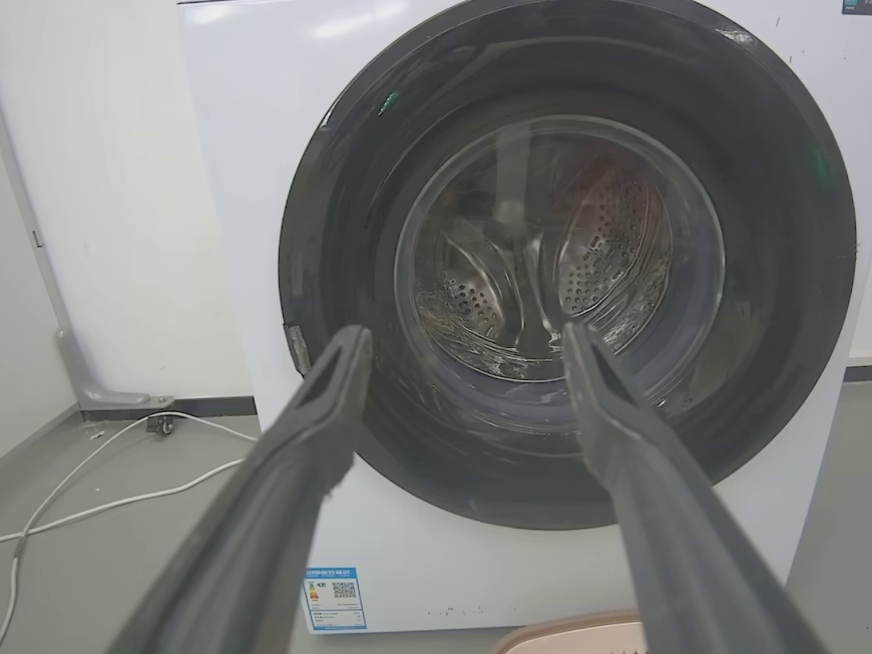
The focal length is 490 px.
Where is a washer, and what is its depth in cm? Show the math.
Pixel: (522, 150)
Endpoints: (235, 296), (859, 296)
Size in the image = 859 − 235 = 624 px
Actual size ≈ 55.3 cm
Distance from the camera = focal length × actual size / size in the image = 490 × 55.3 / 624 = 43.4 cm
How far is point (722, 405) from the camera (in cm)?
46.2
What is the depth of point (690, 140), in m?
0.397
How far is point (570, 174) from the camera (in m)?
0.454
